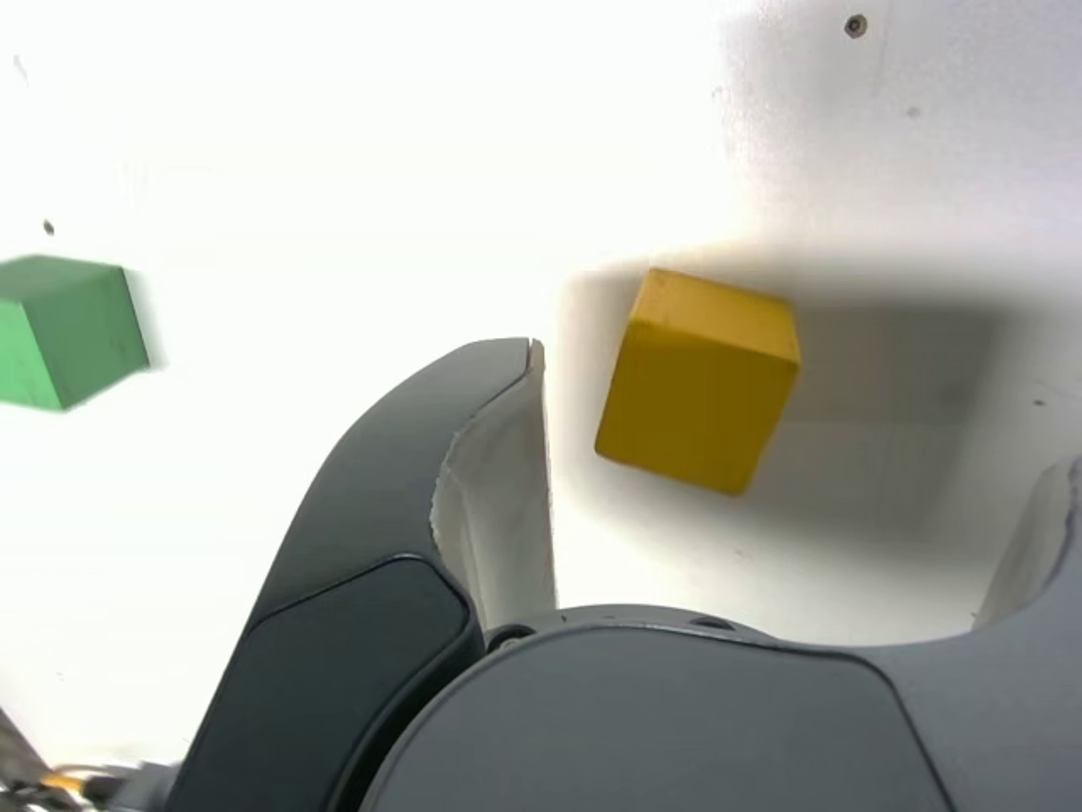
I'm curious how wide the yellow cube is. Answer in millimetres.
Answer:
40 mm
